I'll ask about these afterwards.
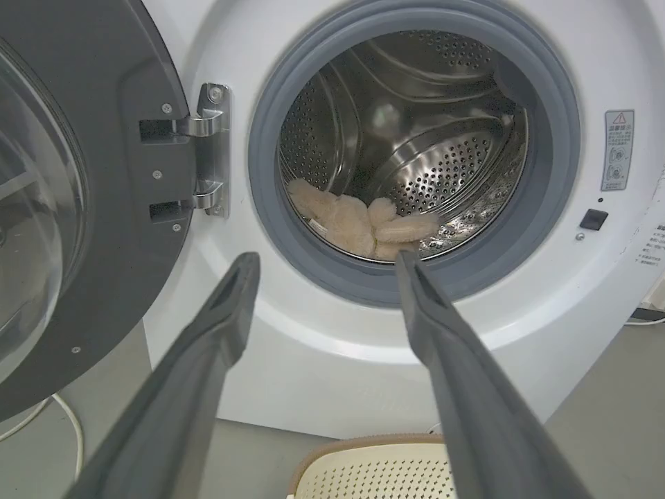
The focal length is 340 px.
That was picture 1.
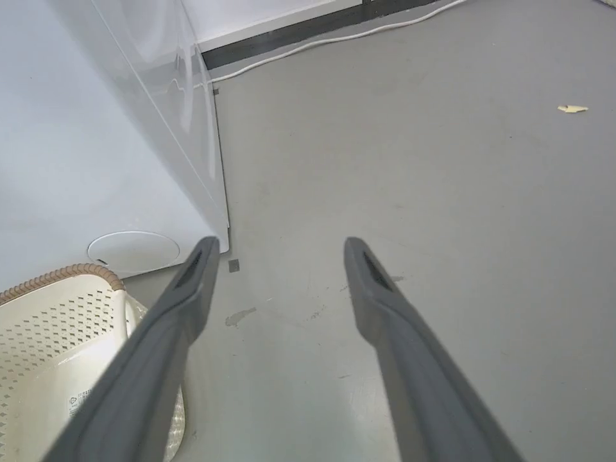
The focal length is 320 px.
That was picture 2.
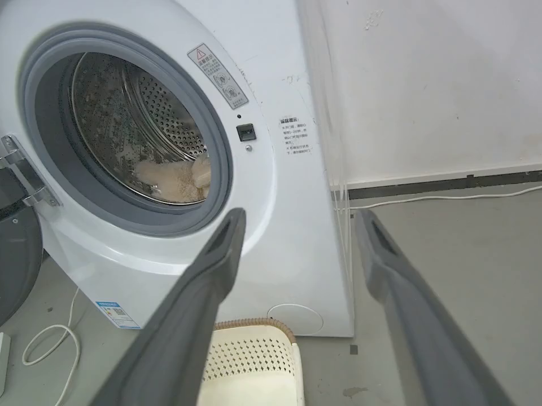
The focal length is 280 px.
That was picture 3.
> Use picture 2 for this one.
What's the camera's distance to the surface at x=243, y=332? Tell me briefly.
0.424 m, roughly.
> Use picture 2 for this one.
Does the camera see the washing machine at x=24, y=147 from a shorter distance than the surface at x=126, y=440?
no
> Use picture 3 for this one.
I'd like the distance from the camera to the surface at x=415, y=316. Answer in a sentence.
I'd estimate 0.067 m.
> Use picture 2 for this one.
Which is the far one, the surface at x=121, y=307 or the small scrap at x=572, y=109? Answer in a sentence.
The small scrap at x=572, y=109 is the farther one.
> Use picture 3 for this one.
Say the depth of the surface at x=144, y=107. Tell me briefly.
Roughly 0.685 m.
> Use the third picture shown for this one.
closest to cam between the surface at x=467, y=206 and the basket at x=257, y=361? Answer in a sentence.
The basket at x=257, y=361 is the nearer one.
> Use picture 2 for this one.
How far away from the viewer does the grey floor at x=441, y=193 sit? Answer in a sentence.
The depth is 0.504 m.
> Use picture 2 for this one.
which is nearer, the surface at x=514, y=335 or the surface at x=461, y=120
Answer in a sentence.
The surface at x=514, y=335 is closer to the camera.
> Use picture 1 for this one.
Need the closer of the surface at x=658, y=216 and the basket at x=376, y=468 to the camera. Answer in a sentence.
I'd say the surface at x=658, y=216.
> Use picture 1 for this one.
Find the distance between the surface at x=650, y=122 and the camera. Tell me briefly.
Approximately 0.299 m.
